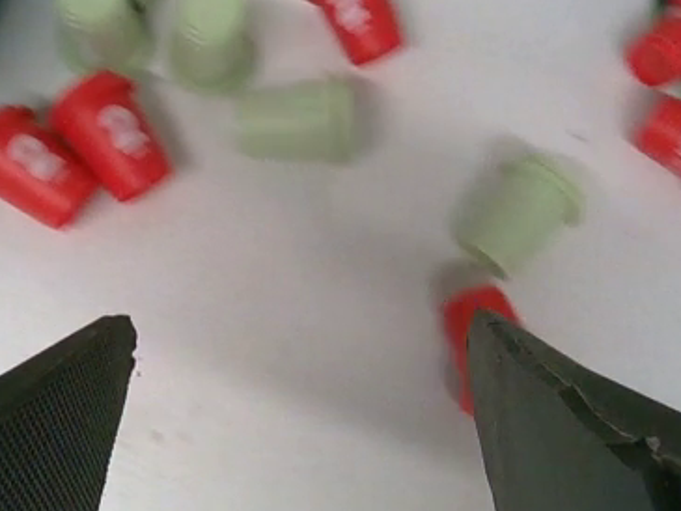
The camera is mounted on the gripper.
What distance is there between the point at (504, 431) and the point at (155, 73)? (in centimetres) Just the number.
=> 23
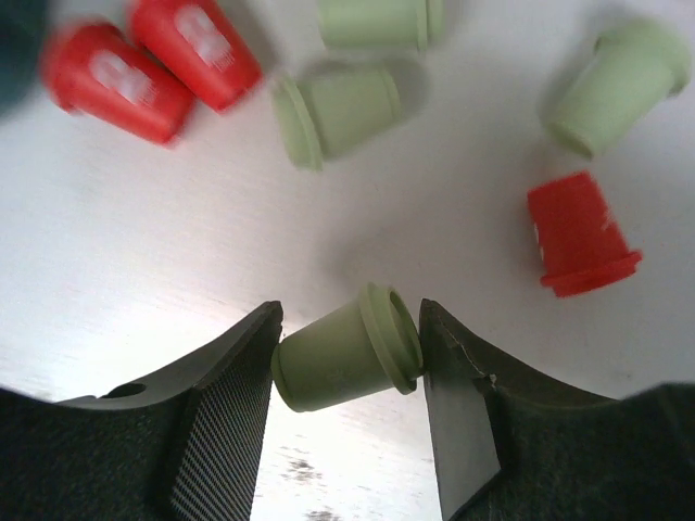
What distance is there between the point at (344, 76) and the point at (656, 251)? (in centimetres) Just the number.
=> 15
